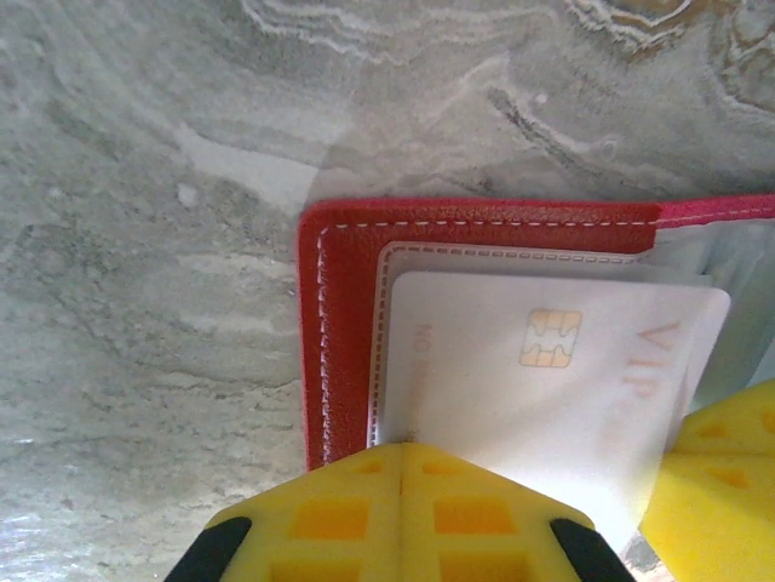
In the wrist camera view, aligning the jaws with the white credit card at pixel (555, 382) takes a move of 2.8 cm to the right and 2.1 cm up.
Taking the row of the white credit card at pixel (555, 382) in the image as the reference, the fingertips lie below it.
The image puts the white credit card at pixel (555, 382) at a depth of 8.5 cm.
